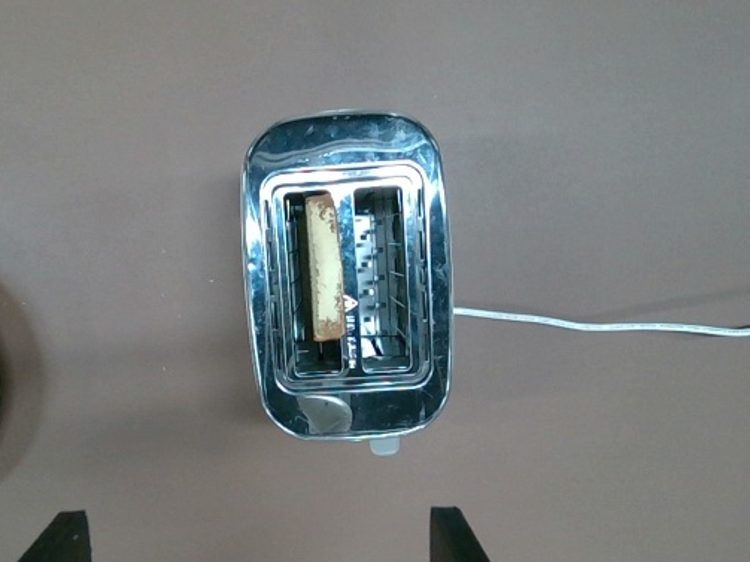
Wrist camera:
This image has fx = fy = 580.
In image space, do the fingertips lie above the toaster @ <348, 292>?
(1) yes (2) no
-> (2)
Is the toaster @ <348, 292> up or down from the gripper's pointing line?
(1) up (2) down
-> (1)
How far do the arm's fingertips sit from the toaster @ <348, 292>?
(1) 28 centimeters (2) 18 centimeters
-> (1)
